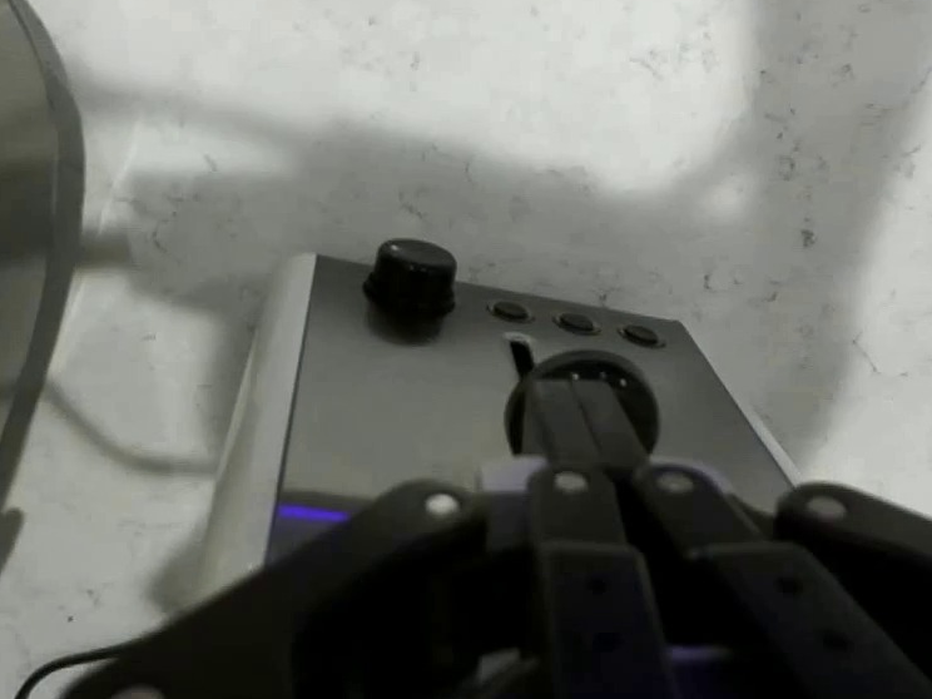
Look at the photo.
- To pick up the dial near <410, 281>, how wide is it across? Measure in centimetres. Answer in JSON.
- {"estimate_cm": 2.6}
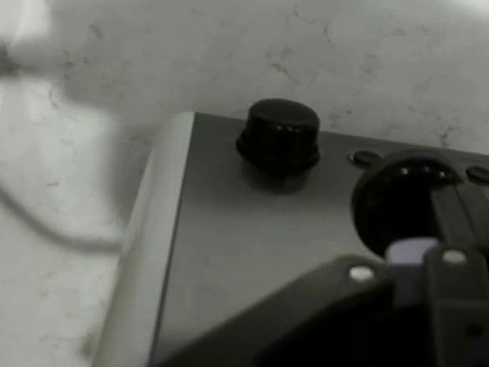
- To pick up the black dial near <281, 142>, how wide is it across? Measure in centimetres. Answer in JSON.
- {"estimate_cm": 3.0}
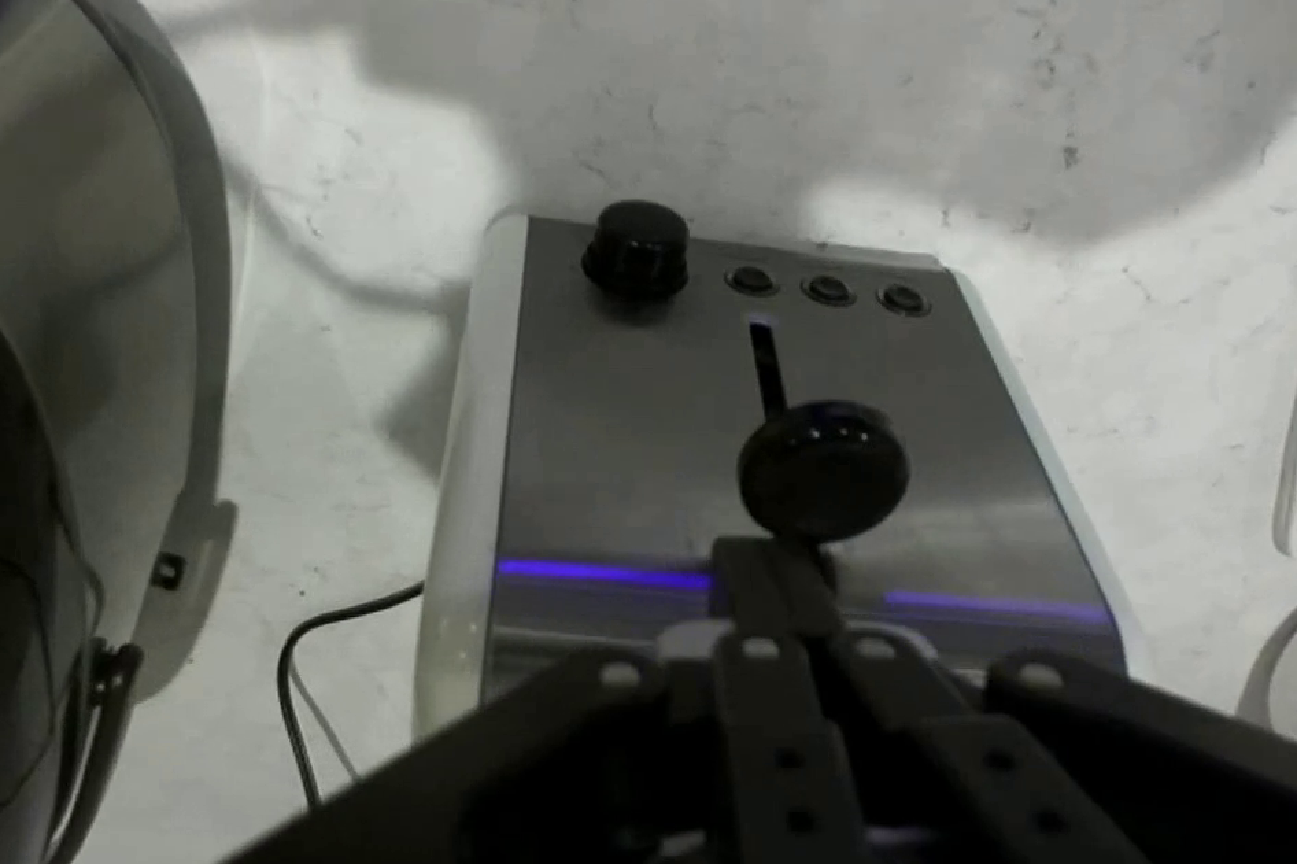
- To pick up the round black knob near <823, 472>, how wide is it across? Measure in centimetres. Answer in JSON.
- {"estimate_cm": 3.2}
